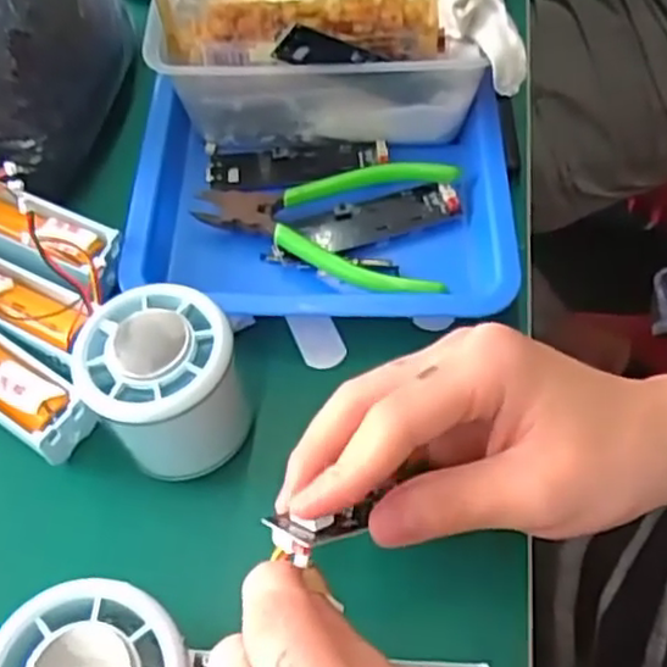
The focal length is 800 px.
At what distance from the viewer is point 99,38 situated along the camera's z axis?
1.265 ft

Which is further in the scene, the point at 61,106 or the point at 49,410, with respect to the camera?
the point at 61,106

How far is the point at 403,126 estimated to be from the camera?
39.6 centimetres

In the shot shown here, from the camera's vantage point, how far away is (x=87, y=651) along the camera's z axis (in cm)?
23.6

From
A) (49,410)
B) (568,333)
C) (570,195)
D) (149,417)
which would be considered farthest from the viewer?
(568,333)

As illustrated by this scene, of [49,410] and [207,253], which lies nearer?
[49,410]

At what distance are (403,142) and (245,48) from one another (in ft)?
0.31

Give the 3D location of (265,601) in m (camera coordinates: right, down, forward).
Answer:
(-0.018, 0.073, 0.219)

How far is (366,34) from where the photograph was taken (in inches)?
14.04

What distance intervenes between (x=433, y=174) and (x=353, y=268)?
0.07 m

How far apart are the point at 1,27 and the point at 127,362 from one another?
170 mm

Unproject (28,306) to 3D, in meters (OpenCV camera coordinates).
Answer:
(-0.127, -0.011, 0.331)

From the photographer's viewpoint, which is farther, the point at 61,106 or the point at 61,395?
the point at 61,106

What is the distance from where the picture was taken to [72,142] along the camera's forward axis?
0.39 metres

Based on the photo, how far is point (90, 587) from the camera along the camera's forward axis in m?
0.25

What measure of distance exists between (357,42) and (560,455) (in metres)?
0.21

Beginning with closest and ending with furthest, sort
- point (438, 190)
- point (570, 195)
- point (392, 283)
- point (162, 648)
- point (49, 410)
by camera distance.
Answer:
point (162, 648), point (49, 410), point (392, 283), point (438, 190), point (570, 195)

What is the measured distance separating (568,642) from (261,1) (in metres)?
0.33

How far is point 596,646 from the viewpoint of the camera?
0.38 m

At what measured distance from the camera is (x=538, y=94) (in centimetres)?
68.3

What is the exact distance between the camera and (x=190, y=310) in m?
0.30

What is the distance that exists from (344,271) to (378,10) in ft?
0.39

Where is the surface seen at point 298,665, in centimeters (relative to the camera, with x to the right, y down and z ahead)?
(-0.9, 8.2, 20.0)
